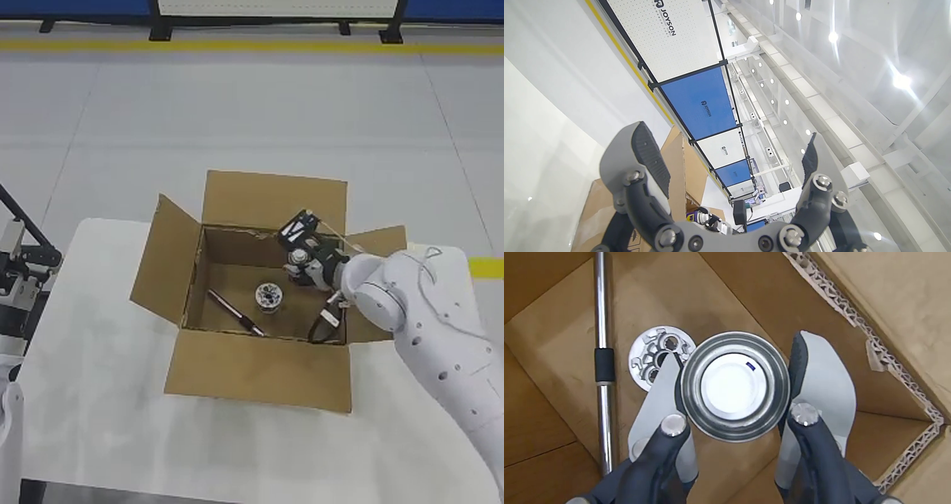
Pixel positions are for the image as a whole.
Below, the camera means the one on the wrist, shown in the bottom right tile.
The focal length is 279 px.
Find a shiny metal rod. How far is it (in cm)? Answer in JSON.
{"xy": [603, 361], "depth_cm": 26.4}
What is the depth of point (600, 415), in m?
0.261
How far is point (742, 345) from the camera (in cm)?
10.8
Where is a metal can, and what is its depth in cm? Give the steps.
Pixel: (733, 396)
Opposite edges: (735, 332), (735, 441)
Size in the image = 441 − 332 = 109 px
Actual size ≈ 4.1 cm
Distance from the camera = focal length × actual size / size in the image = 279 × 4.1 / 109 = 10.5 cm
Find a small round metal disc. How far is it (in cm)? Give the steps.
Pixel: (652, 351)
Opposite edges: (630, 374), (683, 331)
Size in the image = √((683 − 630)² + (374 − 331)²) = 68 px
Actual size ≈ 5.6 cm
Distance from the camera = focal length × actual size / size in the image = 279 × 5.6 / 68 = 23.0 cm
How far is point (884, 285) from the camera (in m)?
0.146
